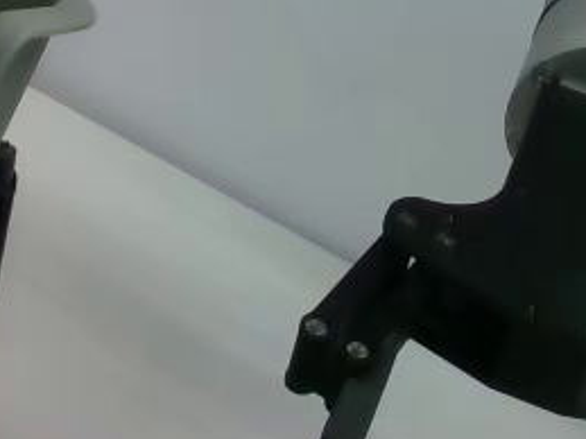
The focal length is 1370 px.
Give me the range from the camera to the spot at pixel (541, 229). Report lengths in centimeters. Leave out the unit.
35.3
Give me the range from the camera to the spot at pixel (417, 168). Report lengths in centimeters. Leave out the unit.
92.0
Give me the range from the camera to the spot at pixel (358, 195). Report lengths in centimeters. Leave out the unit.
93.4
